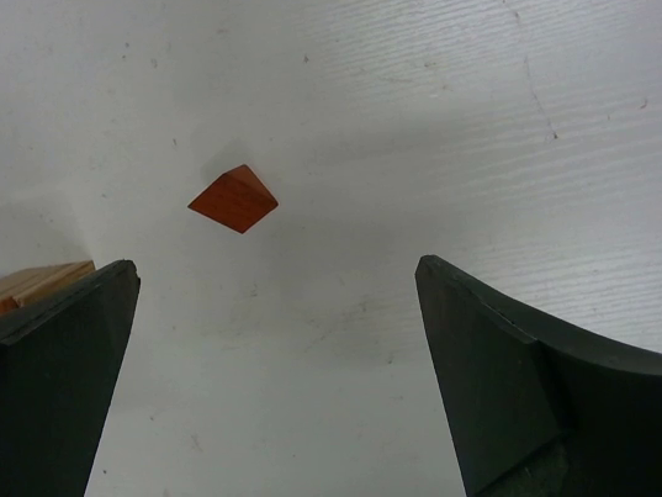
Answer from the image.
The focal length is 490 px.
1. narrower than 1.5 cm, the reddish-orange wooden block at pixel (x=237, y=200)? (Y/N)
N
